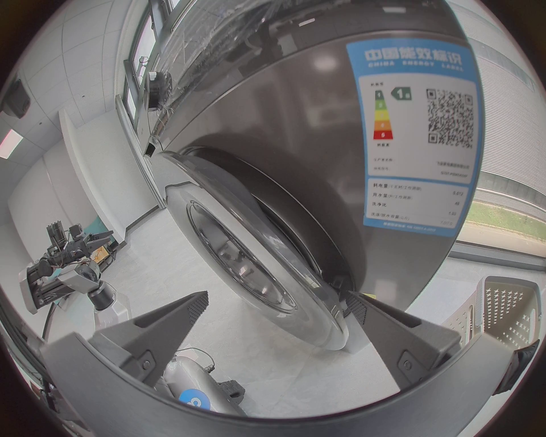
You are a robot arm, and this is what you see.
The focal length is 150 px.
Q: Tell me the distance from the viewpoint to the point at [364, 246]. Answer in millimetres. Return JSON.
A: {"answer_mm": 106}
Q: What's the camera depth reading for the point at [146, 241] in millimetres? Return JSON.
A: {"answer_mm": 1762}
Q: Need the camera-distance difference: the point at [237, 319] minus the point at [295, 145]. Answer in millimetres. Return JSON.
A: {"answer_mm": 528}
Q: What's the z-distance of the point at [151, 233] from the camera in millimetres? Return JSON.
A: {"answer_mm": 1977}
Q: If I'm looking through this camera, how far away is the point at [142, 215] in millimetres? Return JSON.
A: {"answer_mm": 2647}
